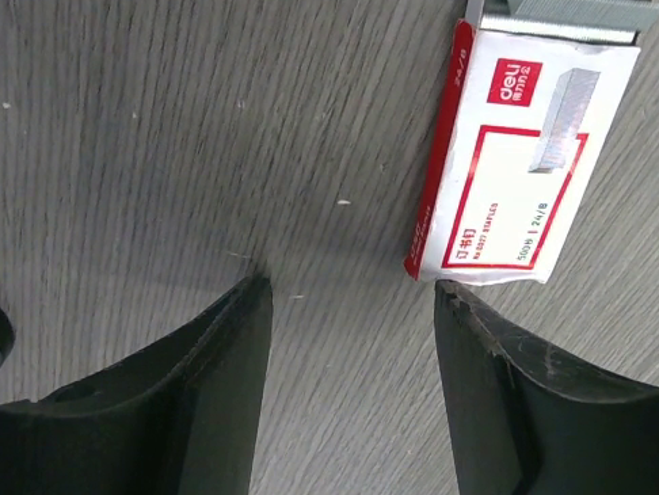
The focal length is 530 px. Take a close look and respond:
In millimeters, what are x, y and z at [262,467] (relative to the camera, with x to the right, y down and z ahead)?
(-26, 84, 211)

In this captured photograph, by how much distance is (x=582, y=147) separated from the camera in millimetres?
121

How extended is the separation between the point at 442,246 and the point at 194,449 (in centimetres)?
8.0

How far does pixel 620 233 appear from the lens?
0.155m

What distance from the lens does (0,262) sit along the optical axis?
14.1 cm

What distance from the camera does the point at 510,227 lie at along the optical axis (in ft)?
0.440

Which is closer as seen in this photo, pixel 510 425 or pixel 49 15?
pixel 510 425

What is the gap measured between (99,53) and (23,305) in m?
0.077

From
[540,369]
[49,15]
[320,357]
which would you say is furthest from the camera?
[320,357]

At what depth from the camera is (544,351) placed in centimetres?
9.0

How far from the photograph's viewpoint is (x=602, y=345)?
187 mm

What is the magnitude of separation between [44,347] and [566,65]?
6.22 inches

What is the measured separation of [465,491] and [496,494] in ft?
0.089

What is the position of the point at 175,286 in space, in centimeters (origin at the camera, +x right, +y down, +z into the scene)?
(-4.2, 1.1, 15.1)

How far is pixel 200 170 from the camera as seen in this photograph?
12.9 centimetres

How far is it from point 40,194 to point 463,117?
0.330ft

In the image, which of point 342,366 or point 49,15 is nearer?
point 49,15

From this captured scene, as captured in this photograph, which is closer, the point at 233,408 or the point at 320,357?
the point at 233,408

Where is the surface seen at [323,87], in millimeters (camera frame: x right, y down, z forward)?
(-1, -36, 119)

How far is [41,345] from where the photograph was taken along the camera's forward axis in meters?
0.160

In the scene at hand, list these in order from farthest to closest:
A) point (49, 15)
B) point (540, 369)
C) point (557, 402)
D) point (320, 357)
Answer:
1. point (320, 357)
2. point (49, 15)
3. point (540, 369)
4. point (557, 402)

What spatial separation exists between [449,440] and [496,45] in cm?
16.0

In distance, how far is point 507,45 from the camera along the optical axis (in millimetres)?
105
